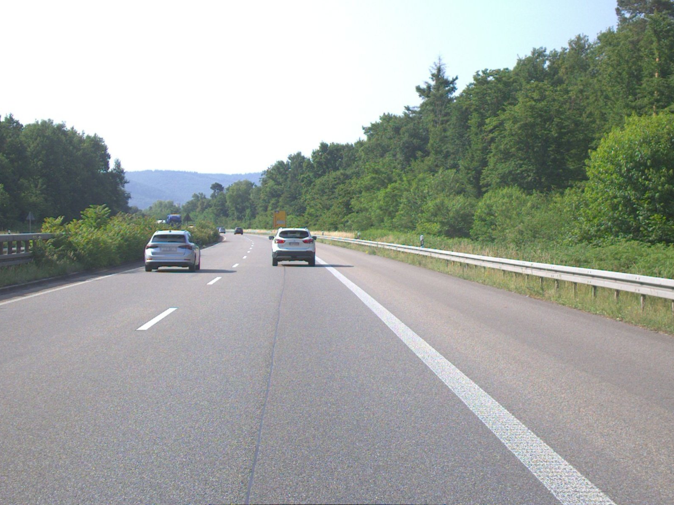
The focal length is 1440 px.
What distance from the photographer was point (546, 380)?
14862mm

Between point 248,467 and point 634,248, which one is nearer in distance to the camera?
point 248,467

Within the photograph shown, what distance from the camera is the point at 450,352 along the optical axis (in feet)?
59.0

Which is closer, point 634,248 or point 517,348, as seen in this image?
point 517,348

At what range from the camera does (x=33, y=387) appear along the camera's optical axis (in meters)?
14.0

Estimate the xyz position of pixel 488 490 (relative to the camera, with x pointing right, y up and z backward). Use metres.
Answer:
(0.90, -1.41, -8.63)

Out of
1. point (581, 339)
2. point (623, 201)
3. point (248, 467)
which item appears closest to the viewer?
point (248, 467)

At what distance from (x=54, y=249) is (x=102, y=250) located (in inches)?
254

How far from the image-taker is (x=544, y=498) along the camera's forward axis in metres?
8.33

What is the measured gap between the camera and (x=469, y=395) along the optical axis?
1353 centimetres

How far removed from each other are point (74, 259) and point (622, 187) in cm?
1675

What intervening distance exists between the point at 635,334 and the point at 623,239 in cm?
1807

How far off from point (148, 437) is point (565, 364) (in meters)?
7.24

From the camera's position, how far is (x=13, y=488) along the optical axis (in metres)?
8.62

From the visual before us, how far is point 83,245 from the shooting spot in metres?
47.3

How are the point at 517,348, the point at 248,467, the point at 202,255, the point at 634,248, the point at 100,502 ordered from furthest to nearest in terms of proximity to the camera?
the point at 202,255 > the point at 634,248 > the point at 517,348 > the point at 248,467 > the point at 100,502

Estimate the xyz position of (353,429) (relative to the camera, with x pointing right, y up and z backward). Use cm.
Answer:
(13, -135, -1104)

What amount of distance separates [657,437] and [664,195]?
27653mm

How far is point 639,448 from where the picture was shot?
1033 centimetres

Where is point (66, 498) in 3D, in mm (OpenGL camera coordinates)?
(-1541, -1389, -8199)

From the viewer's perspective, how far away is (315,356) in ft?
56.9

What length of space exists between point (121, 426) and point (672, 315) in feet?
44.3

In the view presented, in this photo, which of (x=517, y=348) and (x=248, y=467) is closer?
(x=248, y=467)
